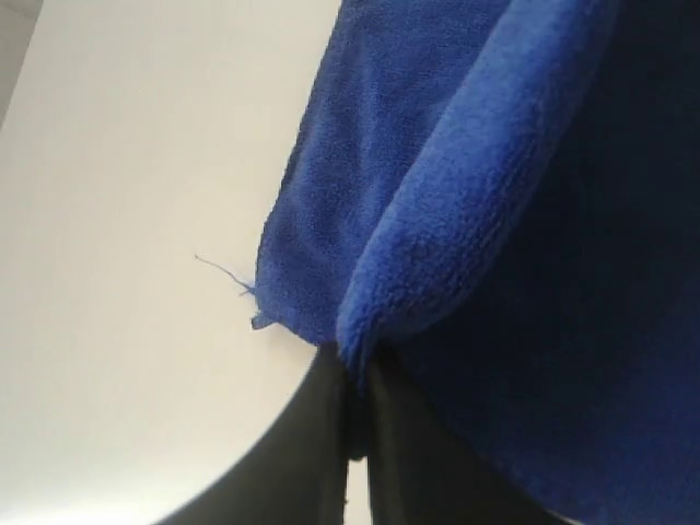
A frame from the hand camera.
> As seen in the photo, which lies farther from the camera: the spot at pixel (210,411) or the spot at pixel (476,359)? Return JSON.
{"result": "spot at pixel (210,411)"}
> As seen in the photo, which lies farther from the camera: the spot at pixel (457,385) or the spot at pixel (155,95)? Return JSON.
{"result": "spot at pixel (155,95)"}
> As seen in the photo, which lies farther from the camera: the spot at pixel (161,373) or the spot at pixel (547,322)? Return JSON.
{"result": "spot at pixel (161,373)"}
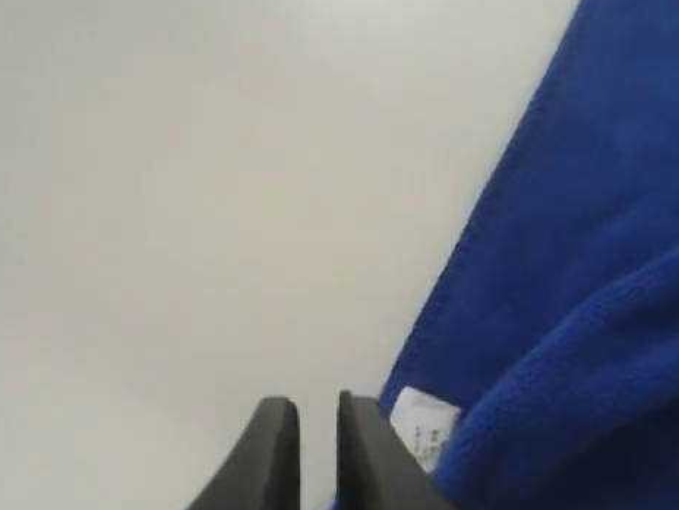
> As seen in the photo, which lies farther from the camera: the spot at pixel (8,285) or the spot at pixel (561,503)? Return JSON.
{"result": "spot at pixel (8,285)"}
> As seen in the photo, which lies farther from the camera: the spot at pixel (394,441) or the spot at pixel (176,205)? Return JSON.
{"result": "spot at pixel (176,205)"}
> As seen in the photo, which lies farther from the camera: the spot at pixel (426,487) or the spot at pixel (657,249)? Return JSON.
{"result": "spot at pixel (657,249)"}
